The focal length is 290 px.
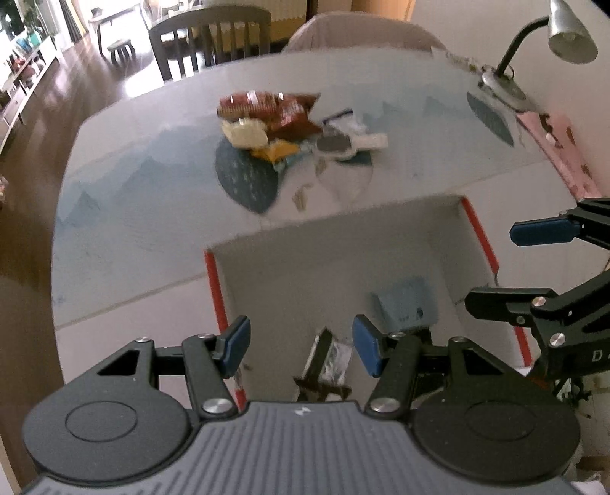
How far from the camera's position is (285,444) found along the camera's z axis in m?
0.05

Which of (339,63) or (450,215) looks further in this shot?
(339,63)

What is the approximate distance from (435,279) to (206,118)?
46.2cm

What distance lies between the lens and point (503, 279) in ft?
1.19

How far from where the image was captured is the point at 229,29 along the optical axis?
4.788 feet

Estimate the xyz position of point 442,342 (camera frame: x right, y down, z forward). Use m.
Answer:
(0.180, 0.113, 0.320)

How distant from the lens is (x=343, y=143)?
16.61 inches

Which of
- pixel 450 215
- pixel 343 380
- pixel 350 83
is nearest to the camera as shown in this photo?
pixel 343 380

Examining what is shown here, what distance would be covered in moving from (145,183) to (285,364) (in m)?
0.34

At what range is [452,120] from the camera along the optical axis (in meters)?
0.50

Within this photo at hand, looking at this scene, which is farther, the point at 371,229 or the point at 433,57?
the point at 433,57

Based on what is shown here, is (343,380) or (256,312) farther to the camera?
(256,312)

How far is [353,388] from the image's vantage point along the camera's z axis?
293 millimetres

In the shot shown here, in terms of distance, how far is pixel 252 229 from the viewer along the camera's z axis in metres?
0.37

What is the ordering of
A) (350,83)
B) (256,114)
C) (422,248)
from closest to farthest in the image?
1. (422,248)
2. (256,114)
3. (350,83)

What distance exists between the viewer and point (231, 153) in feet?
1.39

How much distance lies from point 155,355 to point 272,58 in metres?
0.68

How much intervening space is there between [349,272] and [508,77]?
87.1 centimetres

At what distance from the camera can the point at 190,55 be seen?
164.3 centimetres

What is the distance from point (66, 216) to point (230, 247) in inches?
14.31

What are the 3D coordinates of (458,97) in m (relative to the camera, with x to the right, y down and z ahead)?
(0.385, -0.386, 0.548)

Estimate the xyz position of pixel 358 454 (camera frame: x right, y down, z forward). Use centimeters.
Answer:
(1.1, 3.9, 4.5)

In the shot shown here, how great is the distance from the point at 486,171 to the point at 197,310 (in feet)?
1.80
